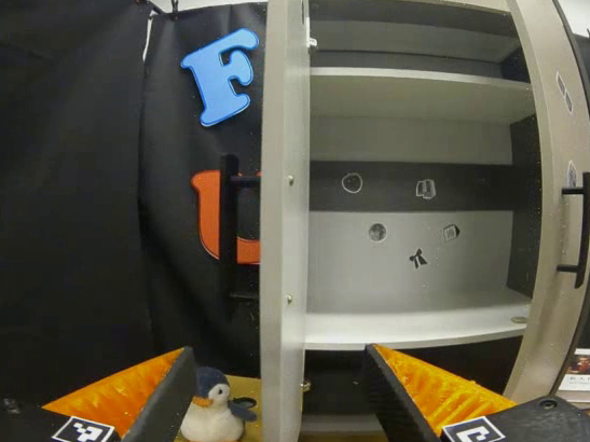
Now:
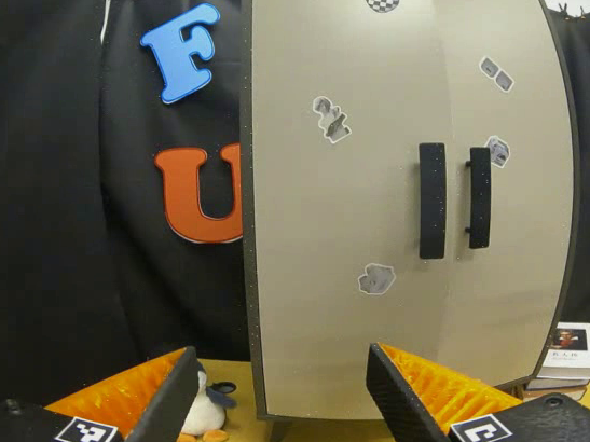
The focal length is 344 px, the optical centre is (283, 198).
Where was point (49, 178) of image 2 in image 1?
[87, 191]
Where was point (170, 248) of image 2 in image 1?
[203, 267]
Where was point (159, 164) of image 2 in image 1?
[195, 184]
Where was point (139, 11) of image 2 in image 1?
[180, 33]
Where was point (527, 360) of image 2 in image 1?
[542, 382]
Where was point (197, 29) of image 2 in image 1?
[236, 54]
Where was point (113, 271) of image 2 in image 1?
[144, 285]
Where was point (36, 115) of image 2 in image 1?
[77, 130]
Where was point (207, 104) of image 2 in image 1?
[244, 128]
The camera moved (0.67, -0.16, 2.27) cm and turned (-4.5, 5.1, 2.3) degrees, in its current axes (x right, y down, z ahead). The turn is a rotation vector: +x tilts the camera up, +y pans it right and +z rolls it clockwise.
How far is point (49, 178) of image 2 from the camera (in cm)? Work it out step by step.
Same point in image 1: (87, 191)
Lens distortion: too large to triangulate
Estimated depth ≈ 72.2 cm
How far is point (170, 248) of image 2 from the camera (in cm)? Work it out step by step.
Same point in image 1: (203, 267)
Lens distortion: too large to triangulate
Estimated depth ≈ 98.2 cm
